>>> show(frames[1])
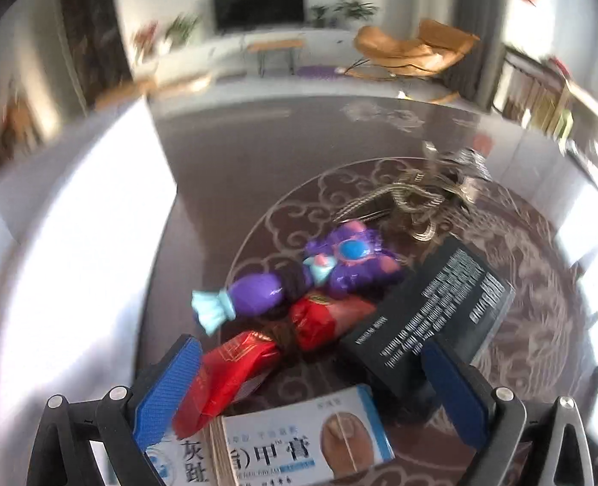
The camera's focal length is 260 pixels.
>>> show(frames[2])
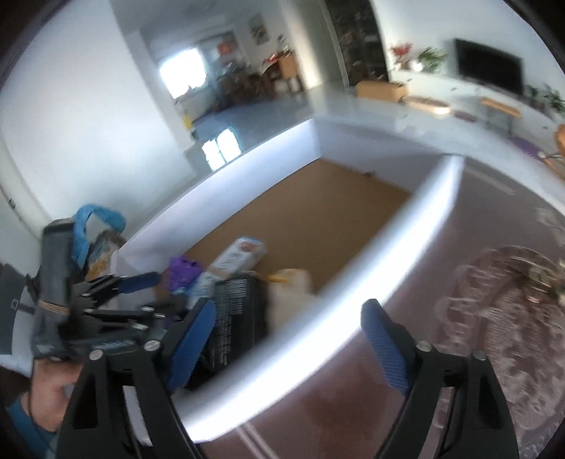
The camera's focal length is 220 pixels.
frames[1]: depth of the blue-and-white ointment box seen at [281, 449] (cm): 9.3
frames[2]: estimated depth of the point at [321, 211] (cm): 35.5
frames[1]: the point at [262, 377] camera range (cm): 12.6
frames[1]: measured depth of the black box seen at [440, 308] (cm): 12.4
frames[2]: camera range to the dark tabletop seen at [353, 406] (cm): 16.4
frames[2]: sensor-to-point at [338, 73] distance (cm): 288.8
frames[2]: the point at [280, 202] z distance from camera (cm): 40.1
